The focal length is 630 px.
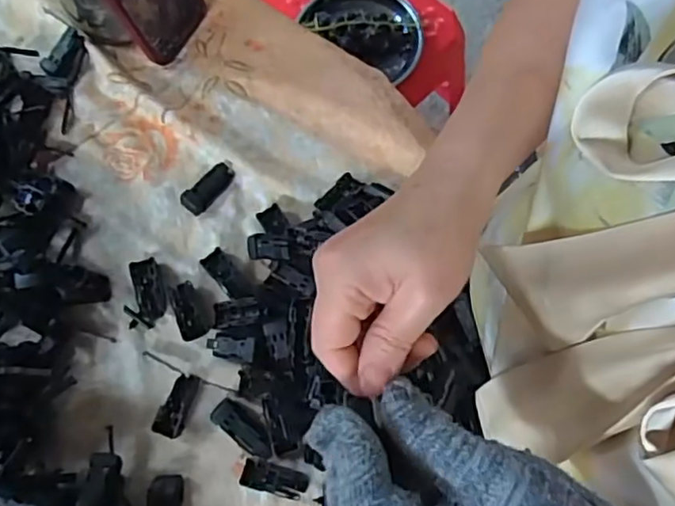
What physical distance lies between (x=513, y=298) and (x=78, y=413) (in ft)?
1.135

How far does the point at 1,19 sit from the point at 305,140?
0.317 m

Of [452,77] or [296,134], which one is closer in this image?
[296,134]

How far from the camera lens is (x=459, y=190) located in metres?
0.276

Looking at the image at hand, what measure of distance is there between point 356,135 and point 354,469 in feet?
1.178

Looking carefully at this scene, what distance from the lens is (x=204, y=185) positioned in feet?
1.762

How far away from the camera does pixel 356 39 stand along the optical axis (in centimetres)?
92.5

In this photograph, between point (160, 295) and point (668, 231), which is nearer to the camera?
point (668, 231)

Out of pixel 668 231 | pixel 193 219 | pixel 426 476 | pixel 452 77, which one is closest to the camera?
pixel 668 231

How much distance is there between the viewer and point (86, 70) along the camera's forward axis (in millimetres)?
596

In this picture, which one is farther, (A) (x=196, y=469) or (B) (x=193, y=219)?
(B) (x=193, y=219)

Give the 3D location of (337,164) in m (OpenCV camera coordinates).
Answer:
(0.001, -0.077, 0.551)

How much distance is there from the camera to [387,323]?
276mm

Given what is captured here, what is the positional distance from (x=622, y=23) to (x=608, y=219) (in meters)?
0.089

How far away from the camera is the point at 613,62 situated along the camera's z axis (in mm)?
286

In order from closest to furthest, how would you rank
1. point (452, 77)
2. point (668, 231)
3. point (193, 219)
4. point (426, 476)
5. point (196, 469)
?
point (668, 231), point (426, 476), point (196, 469), point (193, 219), point (452, 77)

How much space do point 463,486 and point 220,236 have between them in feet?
1.096

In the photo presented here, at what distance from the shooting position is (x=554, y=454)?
1.082 ft

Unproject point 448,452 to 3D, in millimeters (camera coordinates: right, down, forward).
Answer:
(45, 81, 254)

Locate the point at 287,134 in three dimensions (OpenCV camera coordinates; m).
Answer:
(-0.043, -0.105, 0.562)

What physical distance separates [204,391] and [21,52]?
0.354 m

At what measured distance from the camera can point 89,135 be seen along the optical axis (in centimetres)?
56.7

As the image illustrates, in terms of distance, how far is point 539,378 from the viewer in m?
0.333
